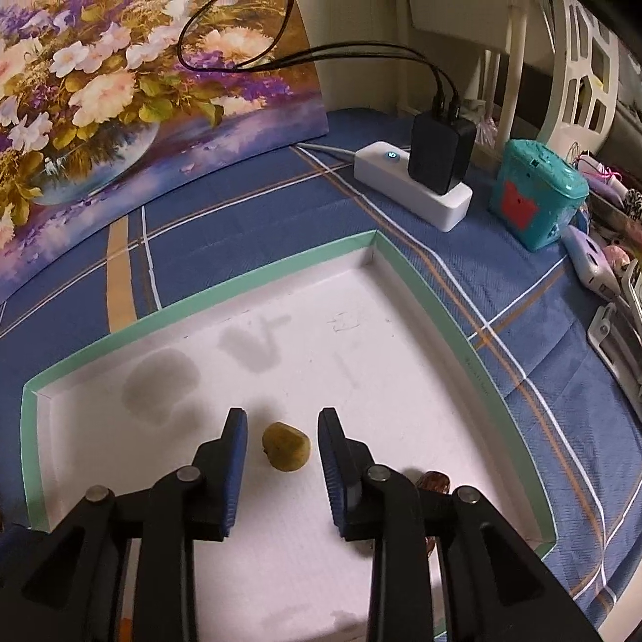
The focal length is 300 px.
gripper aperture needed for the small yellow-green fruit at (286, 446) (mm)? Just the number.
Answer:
26
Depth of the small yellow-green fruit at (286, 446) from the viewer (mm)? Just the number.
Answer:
140
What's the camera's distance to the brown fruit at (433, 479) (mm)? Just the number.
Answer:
125
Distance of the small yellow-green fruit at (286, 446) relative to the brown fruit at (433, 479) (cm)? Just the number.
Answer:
7.7
